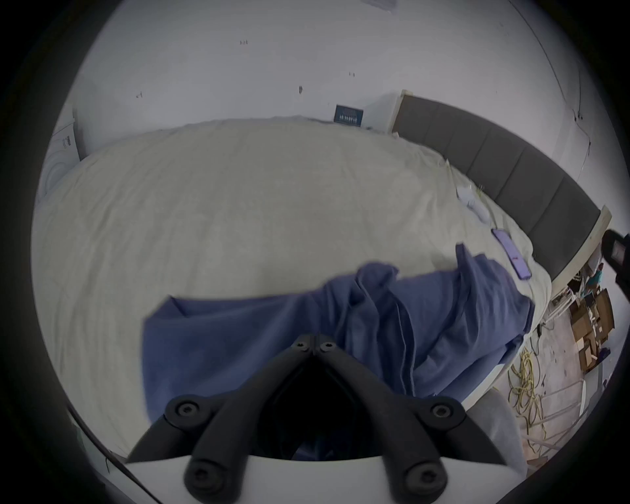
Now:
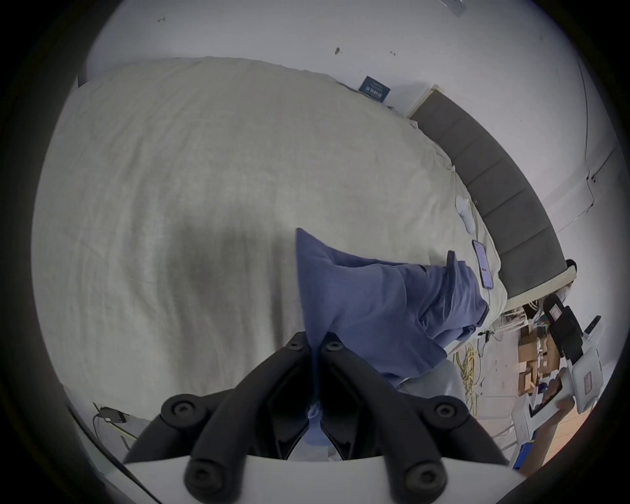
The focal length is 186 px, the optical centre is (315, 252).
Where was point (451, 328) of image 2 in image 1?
[487, 353]
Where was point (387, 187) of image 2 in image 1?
[357, 196]
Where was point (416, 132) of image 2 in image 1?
[397, 141]
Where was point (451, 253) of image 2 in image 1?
[459, 247]
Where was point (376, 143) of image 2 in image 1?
[344, 158]
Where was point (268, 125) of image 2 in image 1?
[217, 171]
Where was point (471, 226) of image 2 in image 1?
[484, 214]
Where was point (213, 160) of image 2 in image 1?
[158, 213]
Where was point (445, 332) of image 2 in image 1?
[477, 363]
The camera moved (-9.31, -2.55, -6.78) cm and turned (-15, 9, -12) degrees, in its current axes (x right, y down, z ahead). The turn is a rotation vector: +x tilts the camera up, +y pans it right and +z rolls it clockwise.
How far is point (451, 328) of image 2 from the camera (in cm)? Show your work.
Same point in image 1: (487, 353)
Lens distortion: too large to triangulate
Depth: about 24.6 cm
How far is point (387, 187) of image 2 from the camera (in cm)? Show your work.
Same point in image 1: (357, 196)
Lens distortion: too large to triangulate
Depth: about 34.2 cm
